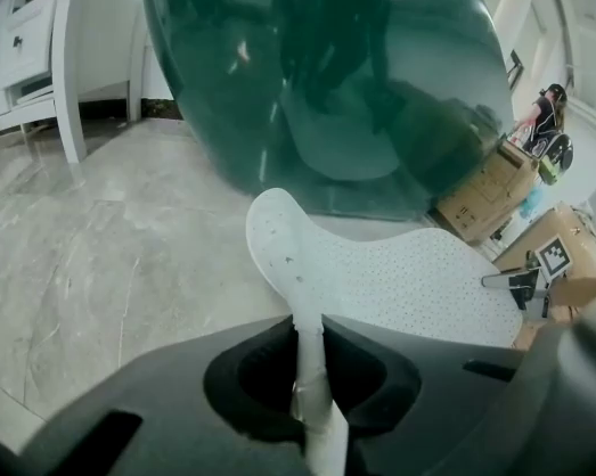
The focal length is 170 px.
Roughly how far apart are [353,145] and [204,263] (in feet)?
1.069

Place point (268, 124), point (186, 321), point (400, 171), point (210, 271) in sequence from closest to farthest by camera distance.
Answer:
point (186, 321) < point (268, 124) < point (210, 271) < point (400, 171)

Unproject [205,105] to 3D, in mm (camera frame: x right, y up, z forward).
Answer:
(-145, 203, 206)

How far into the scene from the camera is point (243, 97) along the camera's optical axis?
0.190m

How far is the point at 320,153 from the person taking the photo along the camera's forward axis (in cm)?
28.3

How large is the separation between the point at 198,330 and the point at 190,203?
0.255 metres

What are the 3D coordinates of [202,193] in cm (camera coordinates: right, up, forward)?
(-21.9, 10.1, 35.8)

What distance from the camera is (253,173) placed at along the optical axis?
0.328m

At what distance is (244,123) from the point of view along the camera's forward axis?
228mm

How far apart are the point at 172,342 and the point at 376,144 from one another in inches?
17.51

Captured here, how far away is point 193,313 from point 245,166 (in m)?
0.269

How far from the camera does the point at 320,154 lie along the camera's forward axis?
0.284 meters

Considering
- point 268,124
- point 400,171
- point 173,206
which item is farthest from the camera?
point 400,171

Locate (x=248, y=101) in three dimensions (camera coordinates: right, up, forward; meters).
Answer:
(-0.070, 0.188, 0.196)

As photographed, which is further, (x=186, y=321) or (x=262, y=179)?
(x=262, y=179)

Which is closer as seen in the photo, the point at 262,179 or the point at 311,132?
the point at 311,132

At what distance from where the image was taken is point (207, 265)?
0.856 feet

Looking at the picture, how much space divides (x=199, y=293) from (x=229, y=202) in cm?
21.5

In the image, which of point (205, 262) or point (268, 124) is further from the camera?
point (205, 262)

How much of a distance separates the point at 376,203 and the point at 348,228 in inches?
4.27

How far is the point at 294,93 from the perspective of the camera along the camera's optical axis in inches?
7.33

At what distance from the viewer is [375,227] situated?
514mm

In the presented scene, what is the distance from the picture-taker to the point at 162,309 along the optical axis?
0.640ft
